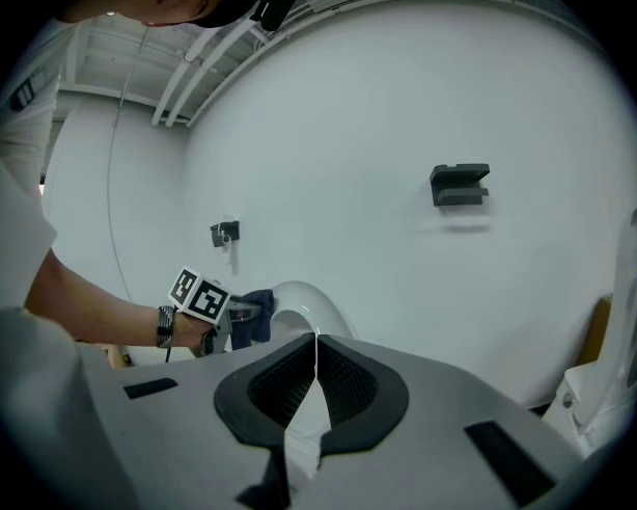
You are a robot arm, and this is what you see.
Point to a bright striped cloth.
This photo doesn't show any bright striped cloth.

Any blue cloth in view?
yes

